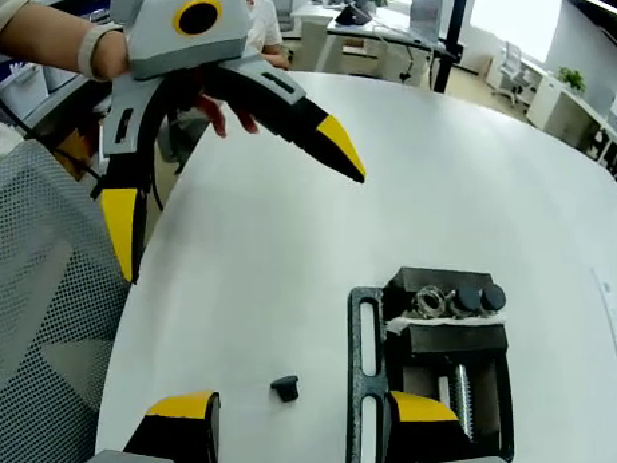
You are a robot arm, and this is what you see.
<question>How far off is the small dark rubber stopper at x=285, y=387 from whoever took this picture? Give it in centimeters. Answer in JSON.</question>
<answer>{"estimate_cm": 15.7}</answer>
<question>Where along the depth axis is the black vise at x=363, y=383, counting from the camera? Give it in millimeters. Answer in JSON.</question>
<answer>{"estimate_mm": 169}</answer>
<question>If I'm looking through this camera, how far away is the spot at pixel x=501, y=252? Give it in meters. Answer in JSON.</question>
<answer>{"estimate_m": 0.260}</answer>
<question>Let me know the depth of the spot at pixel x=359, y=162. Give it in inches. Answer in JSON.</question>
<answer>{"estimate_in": 7.4}</answer>
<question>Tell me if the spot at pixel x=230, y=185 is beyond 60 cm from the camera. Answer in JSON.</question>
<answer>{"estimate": false}</answer>
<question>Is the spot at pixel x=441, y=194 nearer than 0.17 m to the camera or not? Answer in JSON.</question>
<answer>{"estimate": false}</answer>
